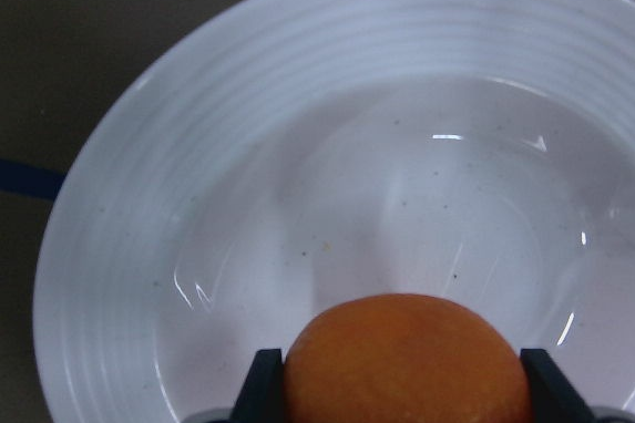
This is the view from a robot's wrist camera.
- Please report the distance between the fingertips and the white ridged plate at (134, 255). Use a full sentence.
- Measured at the fingertips, my distance to the white ridged plate at (134, 255) is 8.6 cm.
- In 3D, how far are the fingertips from the orange at (405, 375)? Use a full sentence.
- From the end effector fingertips to the orange at (405, 375) it is 4.0 cm.
